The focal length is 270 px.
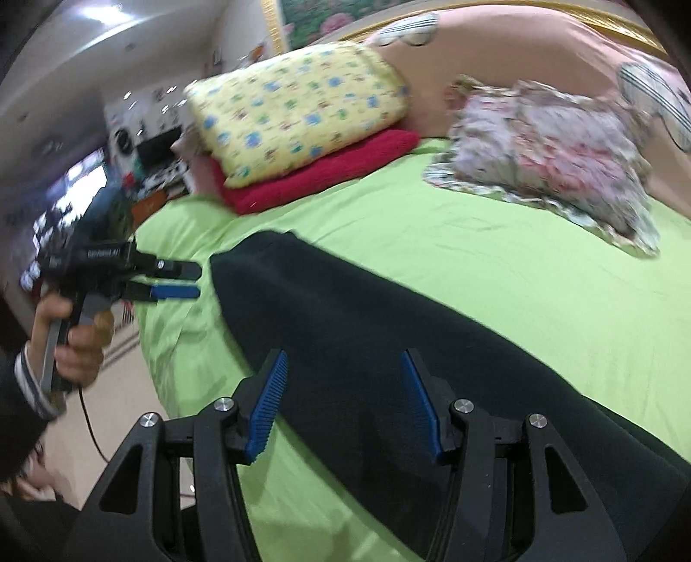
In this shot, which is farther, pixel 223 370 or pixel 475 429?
pixel 223 370

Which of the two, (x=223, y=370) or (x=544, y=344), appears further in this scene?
(x=223, y=370)

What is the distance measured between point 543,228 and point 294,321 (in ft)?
1.14

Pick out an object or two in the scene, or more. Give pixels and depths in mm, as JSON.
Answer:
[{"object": "big bed", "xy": [432, 260], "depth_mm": 294}, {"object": "flowery pillow", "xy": [549, 156], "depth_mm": 293}, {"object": "folded red blanket", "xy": [328, 173], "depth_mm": 513}, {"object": "yellow pillow", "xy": [298, 113], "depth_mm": 470}]

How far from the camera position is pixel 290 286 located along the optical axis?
25.4cm

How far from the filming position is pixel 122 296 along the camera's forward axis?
21.7 centimetres

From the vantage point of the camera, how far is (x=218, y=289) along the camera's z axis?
0.907ft

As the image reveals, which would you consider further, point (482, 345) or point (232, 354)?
point (232, 354)

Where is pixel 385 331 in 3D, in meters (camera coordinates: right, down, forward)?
(0.033, 0.036, 0.200)

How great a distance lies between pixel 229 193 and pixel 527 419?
0.58 m

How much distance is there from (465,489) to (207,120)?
23.07 inches

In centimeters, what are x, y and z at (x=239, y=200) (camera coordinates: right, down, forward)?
(-20.9, -17.0, 49.0)

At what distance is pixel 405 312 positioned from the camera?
0.21 m

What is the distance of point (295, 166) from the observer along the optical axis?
504mm

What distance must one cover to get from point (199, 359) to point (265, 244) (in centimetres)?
15.5

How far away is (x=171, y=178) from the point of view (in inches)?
70.17

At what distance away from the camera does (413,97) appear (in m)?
0.54

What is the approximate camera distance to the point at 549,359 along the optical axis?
0.17m
